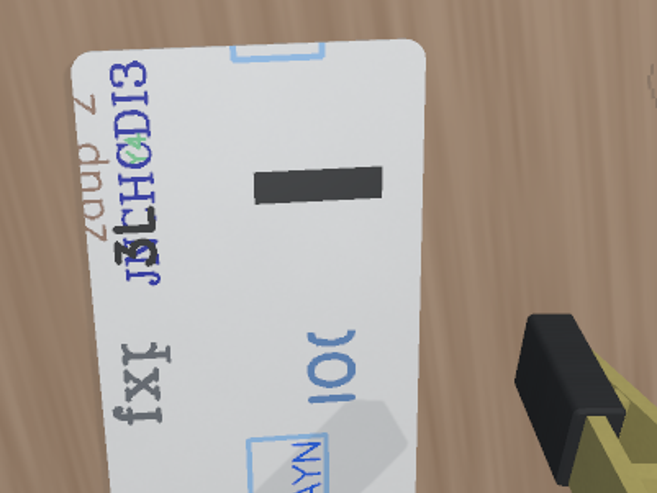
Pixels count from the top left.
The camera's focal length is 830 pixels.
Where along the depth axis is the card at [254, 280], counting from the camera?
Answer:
13.6 cm.
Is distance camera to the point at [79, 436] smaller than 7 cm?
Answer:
No.
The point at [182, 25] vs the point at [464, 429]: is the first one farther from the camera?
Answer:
No.
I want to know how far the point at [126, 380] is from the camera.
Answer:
13.9 cm.
